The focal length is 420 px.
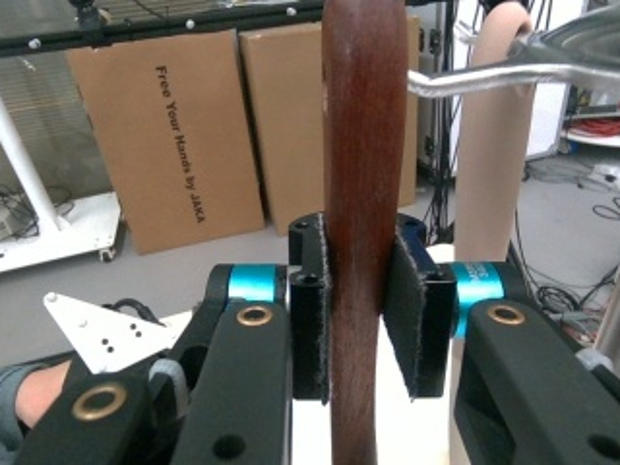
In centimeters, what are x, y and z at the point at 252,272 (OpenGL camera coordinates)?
(-1.2, -0.8, -8.7)

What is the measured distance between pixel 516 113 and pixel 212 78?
1.778m

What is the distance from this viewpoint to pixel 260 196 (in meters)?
2.108

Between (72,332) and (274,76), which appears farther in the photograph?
(274,76)

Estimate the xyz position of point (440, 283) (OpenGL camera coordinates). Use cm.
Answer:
(2.4, -1.0, -7.8)

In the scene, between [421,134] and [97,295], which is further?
[421,134]

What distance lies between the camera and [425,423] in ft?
1.438

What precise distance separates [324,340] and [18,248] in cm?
235.1

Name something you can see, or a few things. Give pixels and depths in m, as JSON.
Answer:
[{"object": "upright dark handle", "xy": [365, 117], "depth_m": 0.078}]

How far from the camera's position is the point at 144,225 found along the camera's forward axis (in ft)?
6.394

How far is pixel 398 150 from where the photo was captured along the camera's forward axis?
8.3 cm

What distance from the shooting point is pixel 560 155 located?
254.4cm

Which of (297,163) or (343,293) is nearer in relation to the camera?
(343,293)

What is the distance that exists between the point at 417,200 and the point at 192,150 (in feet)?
3.853

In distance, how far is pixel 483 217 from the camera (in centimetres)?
13.6

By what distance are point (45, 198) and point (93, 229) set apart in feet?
0.856

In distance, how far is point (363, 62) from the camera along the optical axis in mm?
74

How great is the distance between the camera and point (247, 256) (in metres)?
1.912
